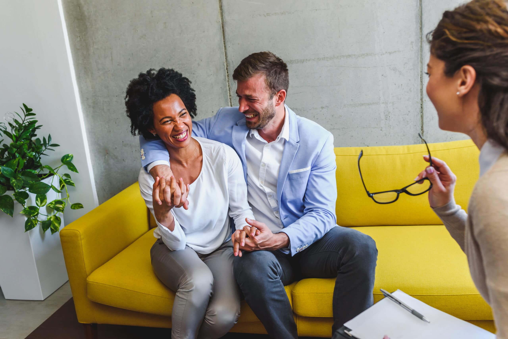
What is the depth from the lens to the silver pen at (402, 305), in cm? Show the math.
Edges: (380, 289), (429, 322)
Real span across the line of sight ≈ 17.4 cm
Span in the image = √((429 − 380)² + (322 − 289)²) = 59 px
Focal length ≈ 390 px
Depth = focal length × real span ÷ span in the image = 390 × 17.4 ÷ 59 = 115.0 cm
